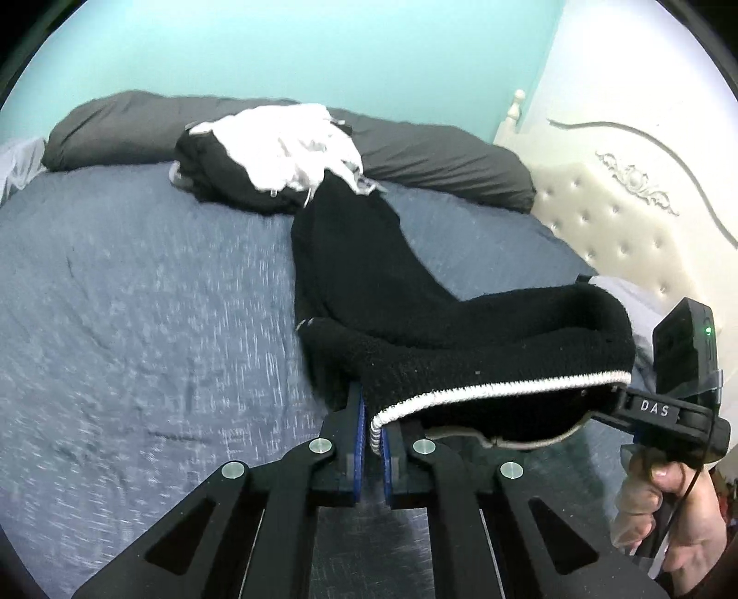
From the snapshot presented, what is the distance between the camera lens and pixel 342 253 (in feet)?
1.15

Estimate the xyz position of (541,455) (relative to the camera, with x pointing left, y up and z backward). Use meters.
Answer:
(-0.192, -0.159, -0.245)

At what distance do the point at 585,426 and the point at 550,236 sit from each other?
0.80 metres

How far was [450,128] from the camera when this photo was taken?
872mm

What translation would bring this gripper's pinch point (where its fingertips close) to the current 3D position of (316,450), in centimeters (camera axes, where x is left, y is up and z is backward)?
(1.5, -0.5, 5.7)

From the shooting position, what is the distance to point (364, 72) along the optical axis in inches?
30.98

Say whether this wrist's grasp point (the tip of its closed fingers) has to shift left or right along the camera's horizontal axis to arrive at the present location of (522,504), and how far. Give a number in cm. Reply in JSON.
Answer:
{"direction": "right", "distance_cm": 3.7}

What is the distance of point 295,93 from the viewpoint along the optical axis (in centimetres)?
78.5

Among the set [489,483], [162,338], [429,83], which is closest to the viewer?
[489,483]

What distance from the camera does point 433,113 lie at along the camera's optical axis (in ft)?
3.17

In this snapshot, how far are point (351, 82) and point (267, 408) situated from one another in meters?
1.12

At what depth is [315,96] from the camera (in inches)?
32.04

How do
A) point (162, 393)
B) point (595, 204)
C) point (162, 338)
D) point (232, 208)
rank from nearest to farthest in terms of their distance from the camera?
point (162, 393) < point (162, 338) < point (232, 208) < point (595, 204)

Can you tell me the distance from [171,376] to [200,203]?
0.37 meters

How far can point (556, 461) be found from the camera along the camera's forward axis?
9.43 inches

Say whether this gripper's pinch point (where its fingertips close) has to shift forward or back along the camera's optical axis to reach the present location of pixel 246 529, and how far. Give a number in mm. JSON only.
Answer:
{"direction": "back", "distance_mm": 80}

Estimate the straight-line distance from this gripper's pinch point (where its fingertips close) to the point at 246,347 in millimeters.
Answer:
167

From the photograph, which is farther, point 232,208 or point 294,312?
point 232,208

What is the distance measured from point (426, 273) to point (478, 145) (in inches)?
31.96

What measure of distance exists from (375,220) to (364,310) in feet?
0.72

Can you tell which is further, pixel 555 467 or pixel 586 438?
pixel 586 438

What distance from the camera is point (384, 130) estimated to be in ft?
2.49

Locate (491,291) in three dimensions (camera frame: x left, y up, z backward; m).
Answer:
(-0.219, 0.038, -0.476)

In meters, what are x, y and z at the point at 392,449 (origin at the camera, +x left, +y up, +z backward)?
(-0.007, -0.041, -0.078)

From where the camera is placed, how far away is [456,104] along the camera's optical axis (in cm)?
94.5

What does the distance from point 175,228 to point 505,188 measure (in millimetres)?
999

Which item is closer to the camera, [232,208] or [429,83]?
[232,208]
